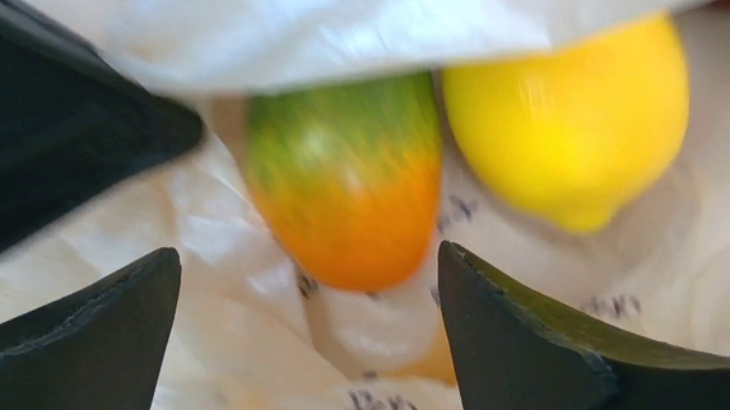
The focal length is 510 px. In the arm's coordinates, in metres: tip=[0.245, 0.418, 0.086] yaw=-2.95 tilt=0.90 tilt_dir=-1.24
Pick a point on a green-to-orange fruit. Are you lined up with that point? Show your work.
Green-to-orange fruit: at (348, 182)
Where the gripper would land if lowered vertically: (312, 254)
Error right in the image: about 0.012 m
Error up in the image: about 0.022 m
Image right, in the arm's axes = (cos(yaw), sin(yaw)) = (cos(-2.95), sin(-2.95)) = (-0.982, -0.190)
Image up, in the arm's axes = (-sin(yaw), cos(yaw)) = (0.190, -0.982)
Move = error right * image right + error up * image up = 0.012 * (-0.982, -0.190) + 0.022 * (0.190, -0.982) = (-0.008, -0.024) m
New position = tip + move = (0.245, 0.418) + (-0.008, -0.024) = (0.237, 0.394) m
Length of the move = sqrt((-0.008)^2 + (-0.024)^2) = 0.025 m
Lined up (within 0.02 m)? 0.025 >= 0.02, so no
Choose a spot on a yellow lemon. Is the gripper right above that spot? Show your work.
Yellow lemon: at (571, 117)
Where the gripper would land if lowered vertically: (312, 254)
Error right in the image: about 0.074 m
Error up in the image: about 0.039 m
Image right, in the arm's axes = (cos(yaw), sin(yaw)) = (cos(-2.95), sin(-2.95)) = (-0.982, -0.190)
Image up, in the arm's axes = (-sin(yaw), cos(yaw)) = (0.190, -0.982)
Move = error right * image right + error up * image up = 0.074 * (-0.982, -0.190) + 0.039 * (0.190, -0.982) = (-0.065, -0.052) m
New position = tip + move = (0.245, 0.418) + (-0.065, -0.052) = (0.180, 0.366) m
Length of the move = sqrt((-0.065)^2 + (-0.052)^2) = 0.083 m
Lined up (within 0.02 m)? 0.083 >= 0.02, so no
